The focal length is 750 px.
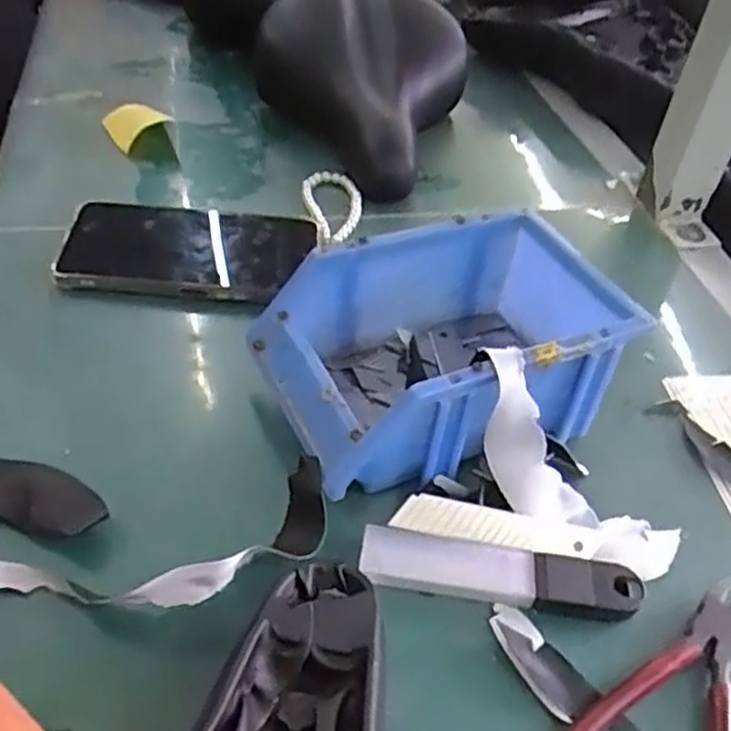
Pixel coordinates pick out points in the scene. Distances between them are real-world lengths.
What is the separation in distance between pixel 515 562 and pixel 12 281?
0.355 metres

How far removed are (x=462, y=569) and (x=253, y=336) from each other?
17.0cm

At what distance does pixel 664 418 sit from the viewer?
0.446 meters

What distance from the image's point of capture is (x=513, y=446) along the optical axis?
36.2cm

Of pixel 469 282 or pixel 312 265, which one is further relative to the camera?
pixel 469 282

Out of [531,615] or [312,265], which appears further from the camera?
[312,265]

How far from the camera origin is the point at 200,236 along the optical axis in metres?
0.514

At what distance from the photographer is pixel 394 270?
43.6 cm

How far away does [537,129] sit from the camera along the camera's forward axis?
38.02 inches

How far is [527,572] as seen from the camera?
13.74 inches

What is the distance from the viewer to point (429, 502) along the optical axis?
1.175 ft

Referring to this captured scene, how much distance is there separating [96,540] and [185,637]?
0.202ft

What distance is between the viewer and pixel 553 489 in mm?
378

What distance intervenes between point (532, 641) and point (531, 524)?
0.057 meters

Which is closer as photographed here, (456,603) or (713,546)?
(456,603)

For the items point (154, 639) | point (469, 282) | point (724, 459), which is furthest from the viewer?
point (469, 282)

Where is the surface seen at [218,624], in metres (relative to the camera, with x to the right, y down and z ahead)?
(-0.065, 0.114, 0.331)

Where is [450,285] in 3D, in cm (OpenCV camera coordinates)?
(5.2, -4.9, 46.5)

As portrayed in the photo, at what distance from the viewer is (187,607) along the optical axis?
0.327 m

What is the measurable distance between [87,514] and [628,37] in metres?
0.766

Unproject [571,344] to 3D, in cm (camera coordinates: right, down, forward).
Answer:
(10.0, -1.0, 36.6)

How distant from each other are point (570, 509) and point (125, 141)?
1.557 ft

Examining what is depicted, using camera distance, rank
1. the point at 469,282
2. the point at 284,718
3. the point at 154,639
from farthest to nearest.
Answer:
the point at 469,282 > the point at 154,639 > the point at 284,718
